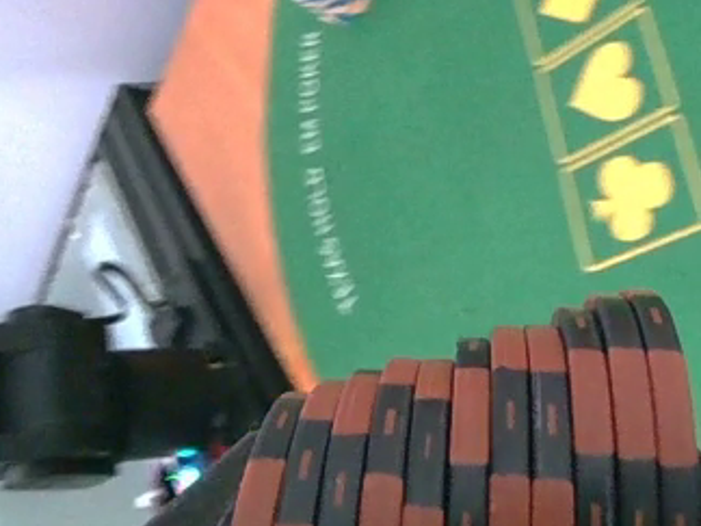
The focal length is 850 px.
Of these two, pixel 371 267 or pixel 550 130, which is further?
pixel 371 267

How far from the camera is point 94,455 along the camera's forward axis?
45.5cm

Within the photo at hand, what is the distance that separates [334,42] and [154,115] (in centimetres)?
24.3

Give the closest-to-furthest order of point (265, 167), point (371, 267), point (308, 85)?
point (371, 267) → point (308, 85) → point (265, 167)

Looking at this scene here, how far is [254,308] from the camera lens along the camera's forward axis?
529 mm

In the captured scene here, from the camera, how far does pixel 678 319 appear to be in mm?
288

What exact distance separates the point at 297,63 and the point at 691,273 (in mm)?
289

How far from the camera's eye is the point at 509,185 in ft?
1.17

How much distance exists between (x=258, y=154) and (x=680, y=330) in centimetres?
31.4

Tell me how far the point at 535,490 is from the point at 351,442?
0.02 metres

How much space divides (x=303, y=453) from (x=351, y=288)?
1.206 feet

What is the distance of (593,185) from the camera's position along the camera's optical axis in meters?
0.32

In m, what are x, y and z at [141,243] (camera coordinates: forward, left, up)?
(0.657, 0.153, 0.016)

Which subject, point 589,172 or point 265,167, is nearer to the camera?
point 589,172

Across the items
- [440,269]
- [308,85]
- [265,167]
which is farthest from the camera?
[265,167]

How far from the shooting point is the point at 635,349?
77mm

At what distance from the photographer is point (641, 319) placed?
0.261 feet

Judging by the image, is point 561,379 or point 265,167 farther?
point 265,167

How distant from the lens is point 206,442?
51.0 centimetres

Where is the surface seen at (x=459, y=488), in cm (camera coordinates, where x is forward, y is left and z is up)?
(7.1, -0.9, -1.8)

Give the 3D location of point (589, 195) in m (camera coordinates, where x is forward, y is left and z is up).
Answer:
(0.322, -0.093, 0.026)

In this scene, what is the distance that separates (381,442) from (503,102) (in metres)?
0.30

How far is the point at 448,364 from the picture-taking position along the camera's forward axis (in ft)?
0.27
